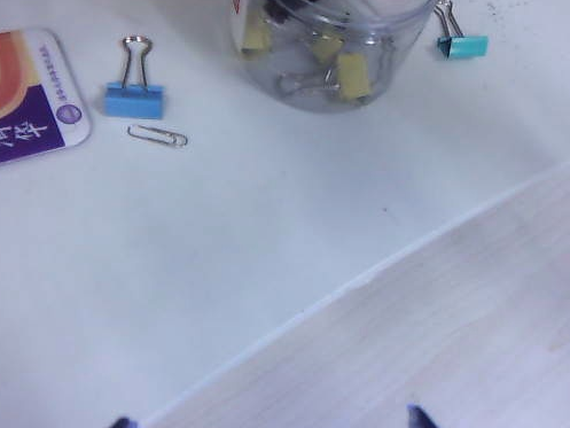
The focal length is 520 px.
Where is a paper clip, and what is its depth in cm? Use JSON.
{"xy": [158, 134], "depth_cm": 25.4}
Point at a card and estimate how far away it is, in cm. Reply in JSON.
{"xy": [4, 96], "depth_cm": 23.9}
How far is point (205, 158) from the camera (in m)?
0.255
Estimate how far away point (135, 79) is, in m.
0.262
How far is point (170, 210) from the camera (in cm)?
24.0
